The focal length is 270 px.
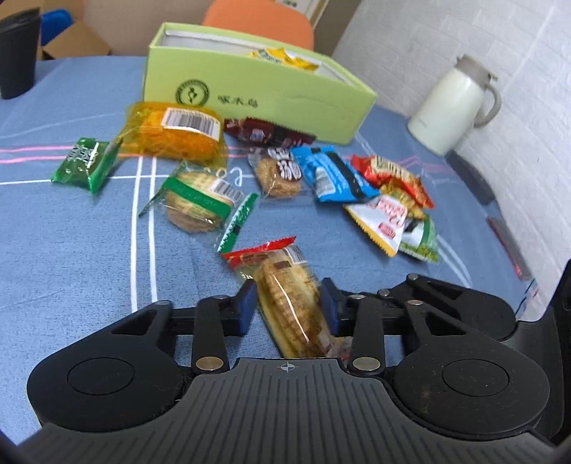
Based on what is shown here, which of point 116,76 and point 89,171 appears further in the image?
point 116,76

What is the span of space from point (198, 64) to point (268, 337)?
0.245 metres

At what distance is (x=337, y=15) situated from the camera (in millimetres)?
894

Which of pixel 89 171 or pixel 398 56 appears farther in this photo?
pixel 398 56

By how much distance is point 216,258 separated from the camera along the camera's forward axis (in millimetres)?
182

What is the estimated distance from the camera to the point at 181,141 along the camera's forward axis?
205mm

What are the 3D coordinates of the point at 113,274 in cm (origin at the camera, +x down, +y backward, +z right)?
(3.2, -14.2, -11.4)

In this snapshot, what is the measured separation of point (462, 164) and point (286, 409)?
2.226 ft

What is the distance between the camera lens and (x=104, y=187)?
0.176 m

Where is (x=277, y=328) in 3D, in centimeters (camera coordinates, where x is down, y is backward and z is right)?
(5.9, -14.4, -0.8)

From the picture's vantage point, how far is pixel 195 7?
1.853ft

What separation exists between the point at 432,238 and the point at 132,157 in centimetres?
31.2

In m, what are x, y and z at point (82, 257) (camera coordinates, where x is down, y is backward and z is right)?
(0.022, -0.137, -0.139)

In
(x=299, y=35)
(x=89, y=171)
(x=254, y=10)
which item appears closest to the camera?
(x=89, y=171)

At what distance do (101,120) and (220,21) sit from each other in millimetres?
548

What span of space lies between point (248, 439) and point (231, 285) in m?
0.140

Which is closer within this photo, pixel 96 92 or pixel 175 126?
pixel 175 126

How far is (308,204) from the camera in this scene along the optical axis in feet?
0.848

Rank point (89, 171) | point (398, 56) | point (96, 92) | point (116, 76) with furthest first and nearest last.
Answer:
point (398, 56) → point (116, 76) → point (96, 92) → point (89, 171)

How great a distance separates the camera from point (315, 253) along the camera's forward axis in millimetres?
221

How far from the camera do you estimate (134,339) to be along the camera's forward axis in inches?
2.54

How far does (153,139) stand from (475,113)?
0.661 m

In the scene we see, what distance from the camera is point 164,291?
5.93 inches
